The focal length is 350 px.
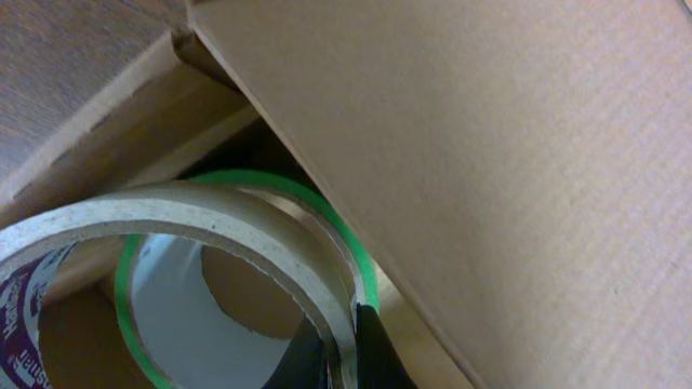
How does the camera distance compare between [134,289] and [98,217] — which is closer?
[98,217]

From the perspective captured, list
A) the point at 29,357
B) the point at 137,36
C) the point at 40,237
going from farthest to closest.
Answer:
the point at 137,36
the point at 29,357
the point at 40,237

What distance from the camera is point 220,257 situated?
0.17m

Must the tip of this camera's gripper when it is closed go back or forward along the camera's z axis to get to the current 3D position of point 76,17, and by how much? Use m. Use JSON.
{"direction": "forward", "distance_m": 0.067}

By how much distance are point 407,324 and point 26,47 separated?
22.3 cm

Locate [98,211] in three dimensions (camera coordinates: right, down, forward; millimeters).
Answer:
(-50, 4, 72)

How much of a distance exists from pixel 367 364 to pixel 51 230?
0.07 metres

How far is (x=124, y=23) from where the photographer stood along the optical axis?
16.0 centimetres

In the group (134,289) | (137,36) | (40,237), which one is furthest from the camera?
(137,36)

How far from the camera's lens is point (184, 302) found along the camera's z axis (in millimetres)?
152

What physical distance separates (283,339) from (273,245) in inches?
4.45

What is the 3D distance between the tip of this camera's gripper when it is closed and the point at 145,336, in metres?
0.08

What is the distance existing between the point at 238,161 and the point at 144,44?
0.07 m

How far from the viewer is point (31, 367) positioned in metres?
0.10

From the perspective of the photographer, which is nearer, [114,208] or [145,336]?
[114,208]

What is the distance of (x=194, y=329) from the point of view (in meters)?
0.15

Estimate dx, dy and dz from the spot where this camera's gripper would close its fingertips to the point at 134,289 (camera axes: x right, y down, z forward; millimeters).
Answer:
(-76, 0, 33)

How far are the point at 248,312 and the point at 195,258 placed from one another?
36 mm

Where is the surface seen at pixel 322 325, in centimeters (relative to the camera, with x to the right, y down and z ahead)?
(-0.5, 3.0, 7.8)

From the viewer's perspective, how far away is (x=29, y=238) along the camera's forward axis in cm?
6.8

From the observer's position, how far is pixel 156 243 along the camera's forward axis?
0.14 metres

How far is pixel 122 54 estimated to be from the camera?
162 millimetres

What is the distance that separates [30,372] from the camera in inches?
3.83

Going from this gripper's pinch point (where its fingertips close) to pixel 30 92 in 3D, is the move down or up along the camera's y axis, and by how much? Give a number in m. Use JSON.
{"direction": "up", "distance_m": 0.083}

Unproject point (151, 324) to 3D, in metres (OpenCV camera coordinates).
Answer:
(-0.073, 0.050, 0.133)

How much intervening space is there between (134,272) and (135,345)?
26 millimetres

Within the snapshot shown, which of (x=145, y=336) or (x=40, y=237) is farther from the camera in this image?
(x=145, y=336)
